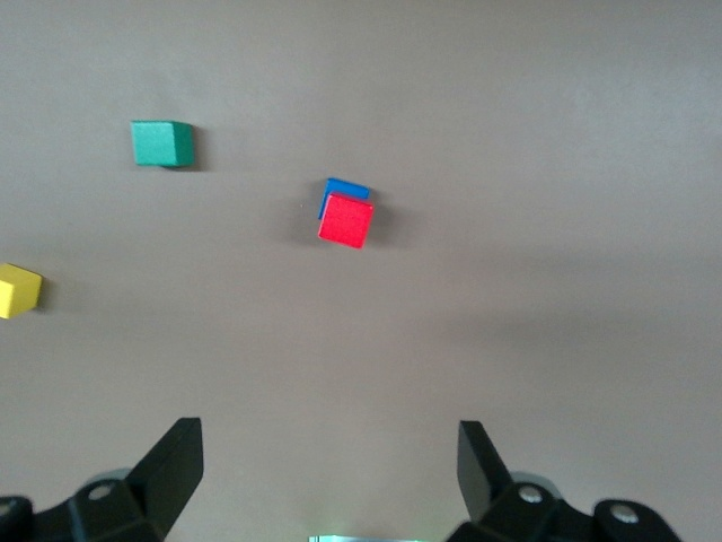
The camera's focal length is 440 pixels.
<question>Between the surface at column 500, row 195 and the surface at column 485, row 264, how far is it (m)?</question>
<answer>approx. 0.090 m</answer>
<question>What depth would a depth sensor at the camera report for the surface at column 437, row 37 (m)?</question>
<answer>approx. 0.505 m</answer>
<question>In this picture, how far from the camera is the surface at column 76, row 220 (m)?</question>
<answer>approx. 0.570 m</answer>
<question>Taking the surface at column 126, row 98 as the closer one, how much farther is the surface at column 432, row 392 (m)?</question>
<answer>approx. 0.090 m</answer>
